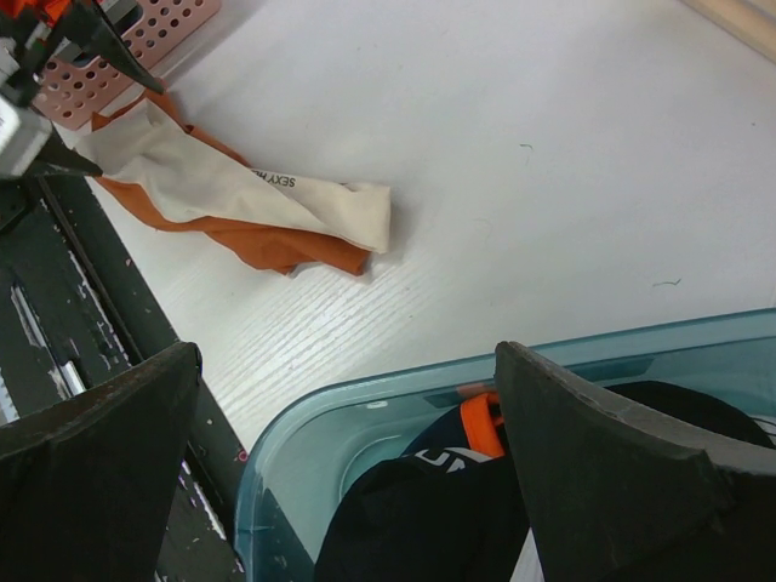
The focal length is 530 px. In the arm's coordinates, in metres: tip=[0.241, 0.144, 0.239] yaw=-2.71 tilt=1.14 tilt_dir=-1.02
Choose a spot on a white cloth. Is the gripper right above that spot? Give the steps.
White cloth: at (197, 184)
Where the gripper would land: (416, 386)
Offset right in the image ~ -0.176 m
Offset up in the image ~ 0.163 m
Image right, in the arm's axes = (cos(yaw), sin(yaw)) = (cos(-2.71), sin(-2.71)) = (-0.908, -0.418)
Image up, in the arm's axes = (-sin(yaw), cos(yaw)) = (0.418, -0.908)
Move = offset right * image right + offset up * image up = -0.176 * (-0.908, -0.418) + 0.163 * (0.418, -0.908) = (0.228, -0.074) m
Target = tip + move = (0.241, 0.144) + (0.228, -0.074) = (0.469, 0.070) m
Distance to move = sqrt(0.228**2 + (-0.074)**2) = 0.240 m
Lined up (within 0.02 m)? 0.240 >= 0.02, so no
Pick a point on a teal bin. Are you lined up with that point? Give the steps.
Teal bin: at (775, 360)
Where the gripper would land: (416, 386)
Offset right in the image ~ 0.185 m
Offset up in the image ~ 0.013 m
Image right, in the arm's axes = (cos(yaw), sin(yaw)) = (cos(-2.71), sin(-2.71)) = (-0.908, -0.418)
Image up, in the arm's axes = (-sin(yaw), cos(yaw)) = (0.418, -0.908)
Move = offset right * image right + offset up * image up = 0.185 * (-0.908, -0.418) + 0.013 * (0.418, -0.908) = (-0.163, -0.089) m
Target = tip + move = (0.241, 0.144) + (-0.163, -0.089) = (0.078, 0.055) m
Distance to move = sqrt((-0.163)**2 + (-0.089)**2) = 0.186 m
Lined up (within 0.02 m)? 0.186 >= 0.02, so no
